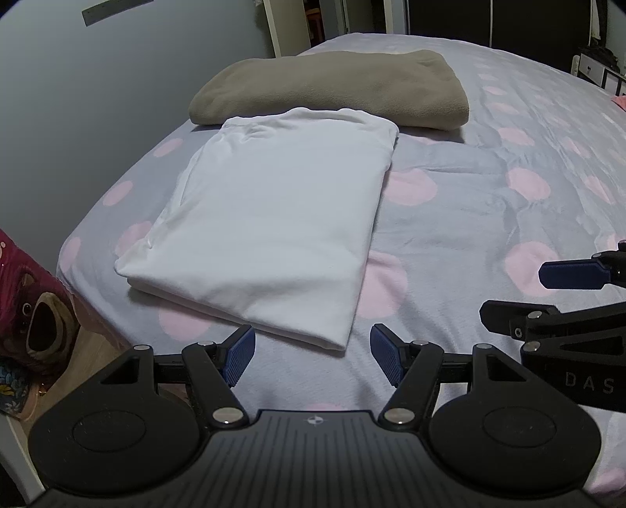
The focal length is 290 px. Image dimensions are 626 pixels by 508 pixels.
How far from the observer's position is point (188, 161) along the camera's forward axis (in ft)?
1.585

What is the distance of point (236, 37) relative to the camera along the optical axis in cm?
139.9

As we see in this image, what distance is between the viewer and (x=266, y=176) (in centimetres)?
34.4

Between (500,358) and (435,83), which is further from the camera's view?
(435,83)

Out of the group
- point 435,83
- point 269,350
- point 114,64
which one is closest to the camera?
point 269,350

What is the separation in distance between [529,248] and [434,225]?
0.120m

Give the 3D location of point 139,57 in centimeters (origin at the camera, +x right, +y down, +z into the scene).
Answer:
(-84.4, -98.7, 94.6)

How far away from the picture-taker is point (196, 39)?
45.89 inches

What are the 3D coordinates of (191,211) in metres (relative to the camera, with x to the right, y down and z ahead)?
(-0.146, -0.062, 0.320)

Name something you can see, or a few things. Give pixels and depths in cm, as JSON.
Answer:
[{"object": "bed", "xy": [462, 219], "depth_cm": 30.9}, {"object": "folded brown blanket", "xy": [333, 88], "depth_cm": 43.1}, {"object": "white shirt", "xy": [270, 219], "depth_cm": 29.8}]

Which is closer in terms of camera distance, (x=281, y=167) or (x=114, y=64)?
(x=281, y=167)

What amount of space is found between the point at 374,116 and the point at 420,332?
1.079 ft

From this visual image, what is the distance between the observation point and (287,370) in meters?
0.234

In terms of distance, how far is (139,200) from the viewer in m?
0.437

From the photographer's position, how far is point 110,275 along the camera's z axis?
1.093 ft

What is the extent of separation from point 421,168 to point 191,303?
33.5cm

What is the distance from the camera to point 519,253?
0.269 metres

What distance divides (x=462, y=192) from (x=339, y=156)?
0.166 m
